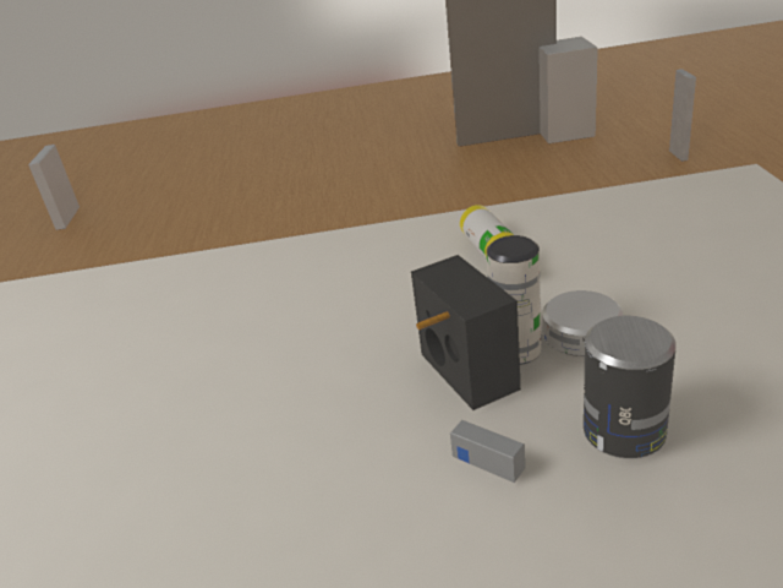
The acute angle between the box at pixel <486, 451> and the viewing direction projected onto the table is 49°.
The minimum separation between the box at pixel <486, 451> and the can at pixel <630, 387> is 7 cm.
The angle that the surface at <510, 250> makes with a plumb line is 90°.
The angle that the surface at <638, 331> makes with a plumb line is 90°.
